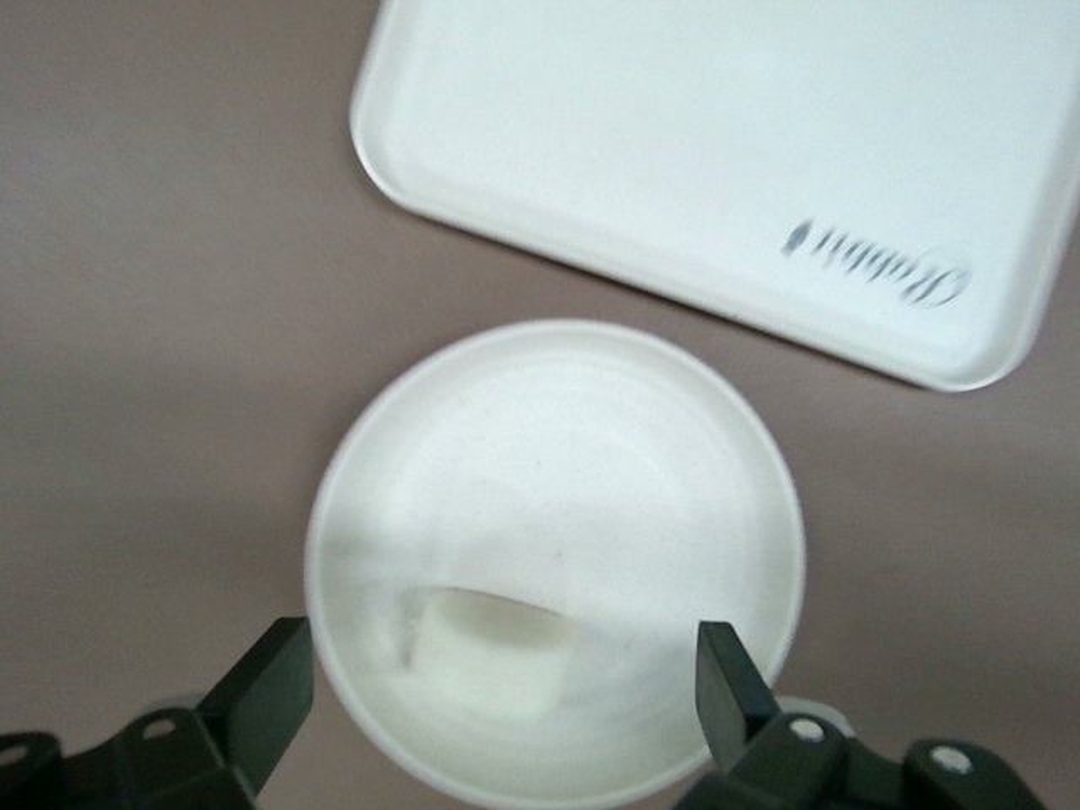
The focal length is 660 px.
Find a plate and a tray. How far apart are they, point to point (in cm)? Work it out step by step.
Plate: pixel (559, 437), depth ≈ 28.0 cm
Tray: pixel (677, 154), depth ≈ 27.6 cm
Gap in the image plane ≈ 13.0 cm
Depth gap = 28.0 - 27.6 = 0.4 cm
Straight-line distance = √(gap in the image plane² + depth gap²) = √(13.0² + 0.4²) = 13.0 cm
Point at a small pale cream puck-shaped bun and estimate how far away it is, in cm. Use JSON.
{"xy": [490, 642], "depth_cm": 27.8}
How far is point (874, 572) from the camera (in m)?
0.297
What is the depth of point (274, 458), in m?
0.272
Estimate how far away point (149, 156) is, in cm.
26.3
